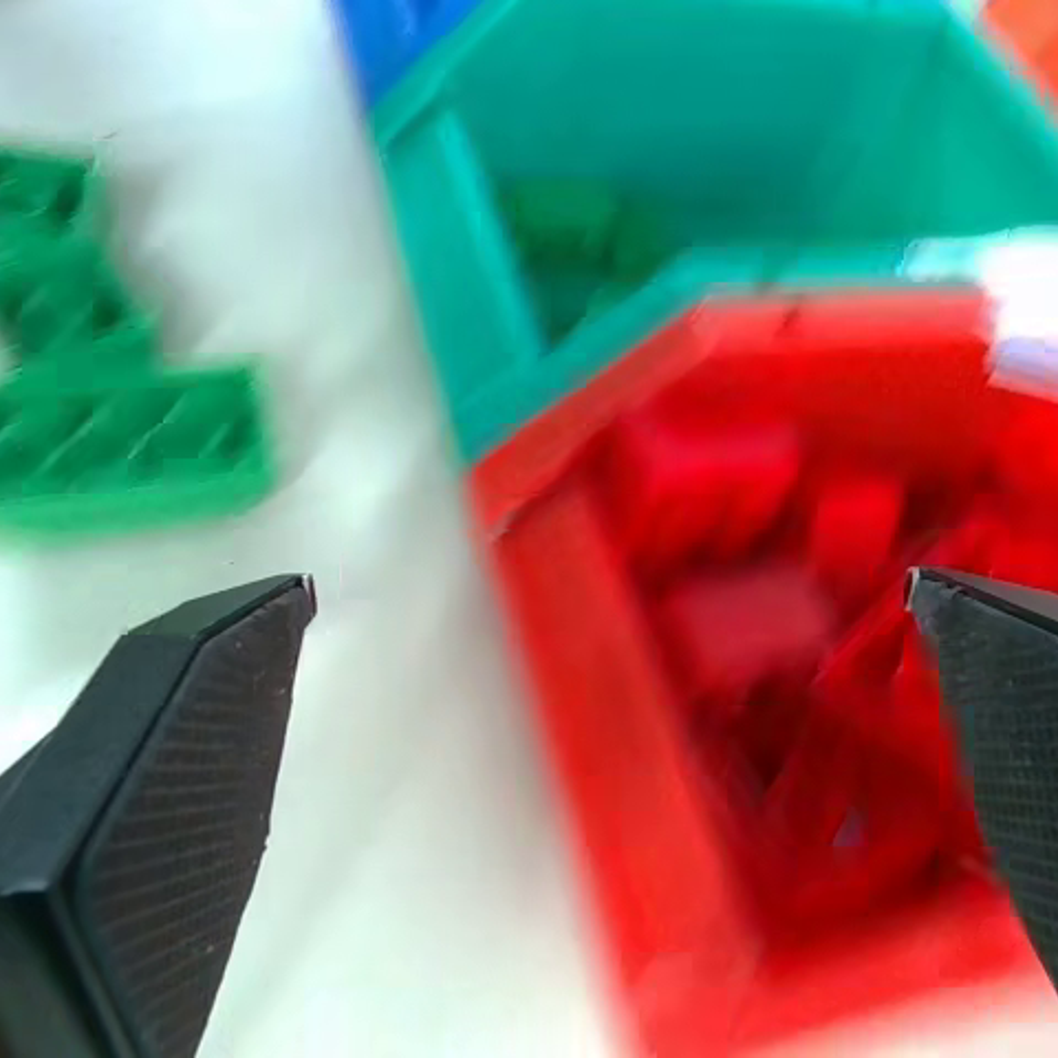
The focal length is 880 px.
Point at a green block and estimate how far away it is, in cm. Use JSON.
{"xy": [142, 450], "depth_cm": 18.9}
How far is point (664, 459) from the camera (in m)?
0.17
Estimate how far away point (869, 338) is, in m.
0.19
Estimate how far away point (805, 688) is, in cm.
18.5
